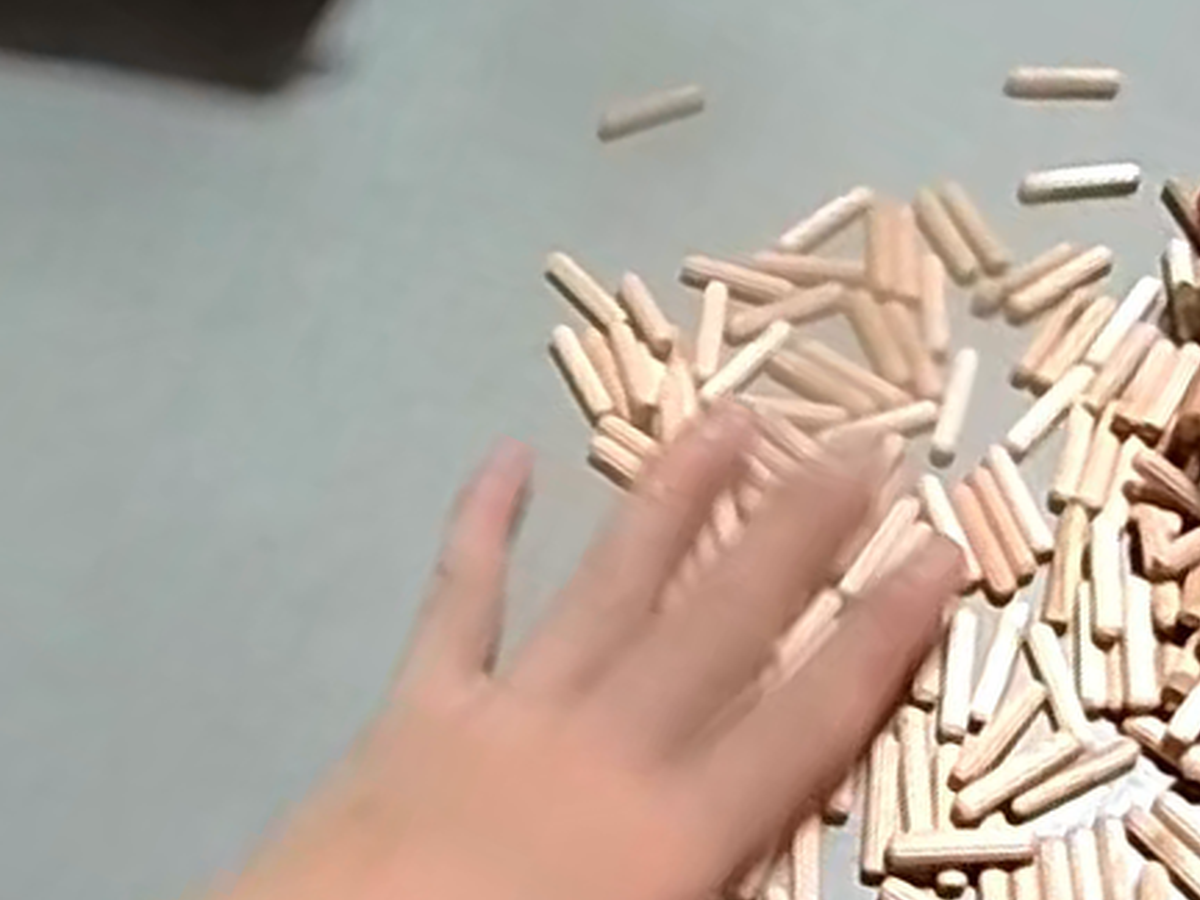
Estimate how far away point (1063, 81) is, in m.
0.414
